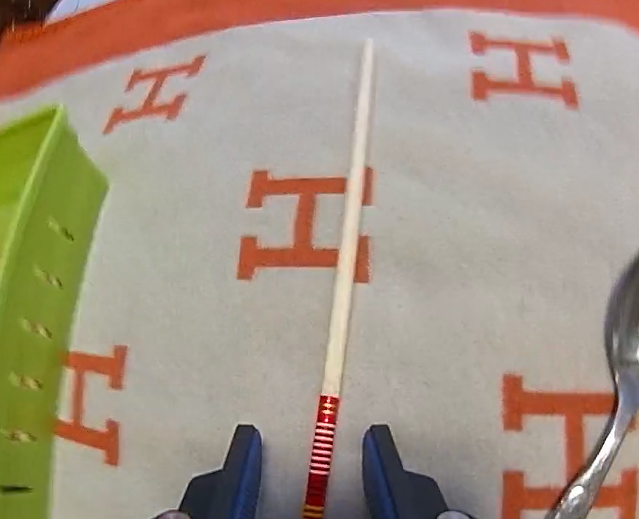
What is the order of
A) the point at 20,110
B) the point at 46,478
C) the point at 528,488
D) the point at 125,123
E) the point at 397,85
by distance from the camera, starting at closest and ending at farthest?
the point at 528,488, the point at 46,478, the point at 397,85, the point at 125,123, the point at 20,110

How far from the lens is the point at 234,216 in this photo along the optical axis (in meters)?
0.164

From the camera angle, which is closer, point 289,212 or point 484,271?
point 484,271

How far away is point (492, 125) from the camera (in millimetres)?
158

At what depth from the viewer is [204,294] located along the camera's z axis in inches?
6.07

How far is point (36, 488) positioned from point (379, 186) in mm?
172

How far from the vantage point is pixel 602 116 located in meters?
0.151

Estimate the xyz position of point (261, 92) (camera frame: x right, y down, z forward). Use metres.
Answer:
(-0.025, -0.075, 0.188)

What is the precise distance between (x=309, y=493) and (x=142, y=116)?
18.3 centimetres

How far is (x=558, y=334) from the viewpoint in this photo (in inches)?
4.85

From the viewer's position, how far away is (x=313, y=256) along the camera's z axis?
15.1 centimetres

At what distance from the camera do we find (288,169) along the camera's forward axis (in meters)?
0.167

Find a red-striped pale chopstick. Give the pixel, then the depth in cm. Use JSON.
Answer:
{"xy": [343, 285], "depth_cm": 14.4}

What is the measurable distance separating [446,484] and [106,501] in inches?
4.64

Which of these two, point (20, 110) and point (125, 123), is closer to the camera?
point (125, 123)

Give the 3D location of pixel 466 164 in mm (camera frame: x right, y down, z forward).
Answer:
(53, -35, 153)

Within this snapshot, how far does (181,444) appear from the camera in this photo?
13.4 cm

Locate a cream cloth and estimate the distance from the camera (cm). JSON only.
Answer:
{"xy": [456, 256], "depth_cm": 14.0}

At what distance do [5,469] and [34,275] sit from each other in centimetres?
7.2
